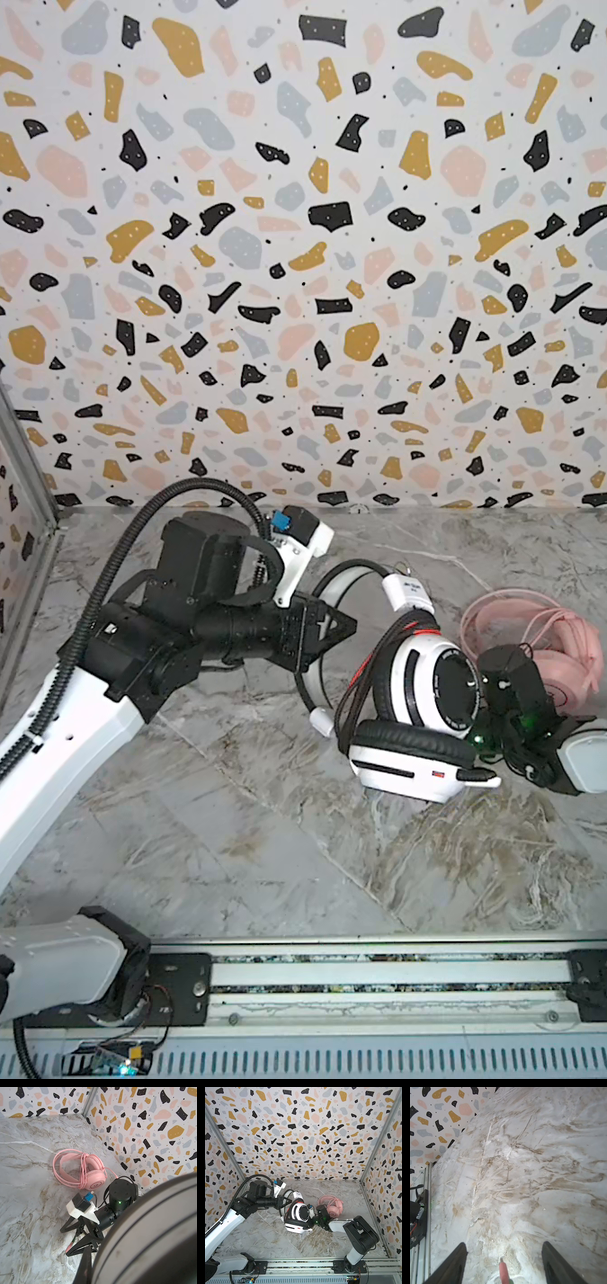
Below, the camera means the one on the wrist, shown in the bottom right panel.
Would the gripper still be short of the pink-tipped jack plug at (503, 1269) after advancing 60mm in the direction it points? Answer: no
